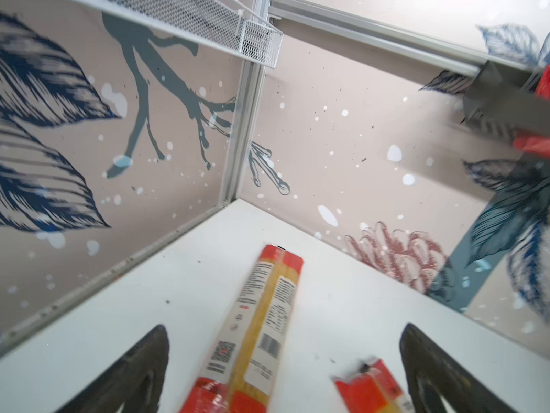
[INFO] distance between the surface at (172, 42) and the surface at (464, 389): 44 cm.
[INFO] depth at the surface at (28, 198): 27 cm.
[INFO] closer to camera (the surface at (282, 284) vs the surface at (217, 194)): The surface at (282, 284).
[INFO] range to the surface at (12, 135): 24 cm.
